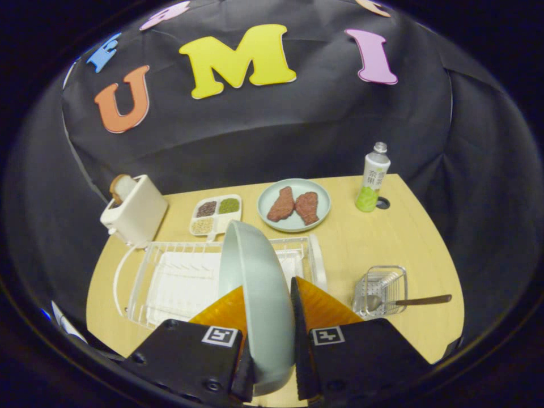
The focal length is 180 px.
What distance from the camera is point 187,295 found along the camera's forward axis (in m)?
0.325

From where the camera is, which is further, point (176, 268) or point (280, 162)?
point (280, 162)

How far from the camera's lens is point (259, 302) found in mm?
78

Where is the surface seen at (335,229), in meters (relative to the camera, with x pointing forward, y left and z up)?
(0.427, -0.155, -0.072)

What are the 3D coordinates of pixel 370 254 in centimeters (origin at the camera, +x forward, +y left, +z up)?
(35.2, -22.1, -13.0)

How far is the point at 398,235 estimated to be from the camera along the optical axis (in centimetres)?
37.0

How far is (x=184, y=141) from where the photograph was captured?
57.6cm

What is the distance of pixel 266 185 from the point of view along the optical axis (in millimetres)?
610

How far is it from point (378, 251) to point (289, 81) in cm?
60.4

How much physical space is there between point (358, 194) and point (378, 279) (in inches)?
10.04

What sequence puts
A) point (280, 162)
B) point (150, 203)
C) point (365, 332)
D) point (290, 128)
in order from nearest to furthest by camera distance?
1. point (365, 332)
2. point (150, 203)
3. point (290, 128)
4. point (280, 162)

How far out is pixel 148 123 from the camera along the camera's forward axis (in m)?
0.494

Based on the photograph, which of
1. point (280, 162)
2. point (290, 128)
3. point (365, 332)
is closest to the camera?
point (365, 332)

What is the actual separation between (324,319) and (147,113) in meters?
0.770

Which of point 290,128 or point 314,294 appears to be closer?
point 314,294

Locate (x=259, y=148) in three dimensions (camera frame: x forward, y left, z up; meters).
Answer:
(0.617, 0.044, 0.223)

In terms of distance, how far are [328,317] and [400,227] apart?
43.1cm

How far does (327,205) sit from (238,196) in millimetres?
270

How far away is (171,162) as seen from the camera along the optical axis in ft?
2.080

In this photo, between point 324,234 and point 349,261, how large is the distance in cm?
9.8

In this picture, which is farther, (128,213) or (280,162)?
(280,162)

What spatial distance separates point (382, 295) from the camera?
0.257 m

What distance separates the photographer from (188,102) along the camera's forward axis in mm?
471
